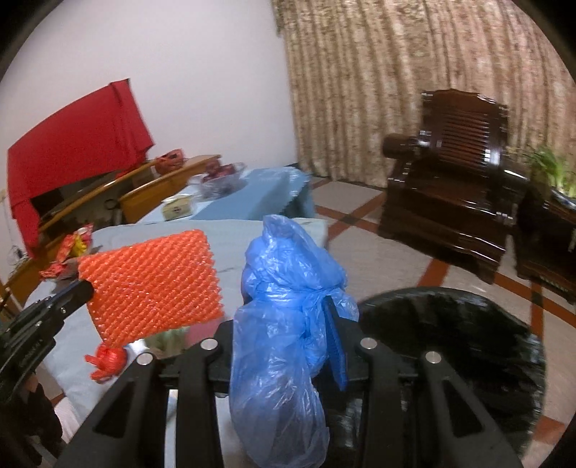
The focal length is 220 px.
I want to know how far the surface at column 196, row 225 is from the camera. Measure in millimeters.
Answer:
roughly 645 mm
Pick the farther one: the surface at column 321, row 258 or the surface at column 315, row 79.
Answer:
the surface at column 315, row 79
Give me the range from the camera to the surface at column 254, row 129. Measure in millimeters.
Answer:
roughly 2081 mm
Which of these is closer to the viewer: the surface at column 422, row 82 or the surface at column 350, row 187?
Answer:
the surface at column 422, row 82
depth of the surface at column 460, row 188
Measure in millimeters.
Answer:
roughly 1004 mm
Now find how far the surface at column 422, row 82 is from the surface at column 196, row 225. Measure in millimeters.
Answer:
roughly 1904 mm
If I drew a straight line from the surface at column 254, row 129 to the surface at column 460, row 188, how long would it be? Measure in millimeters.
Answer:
roughly 1967 mm
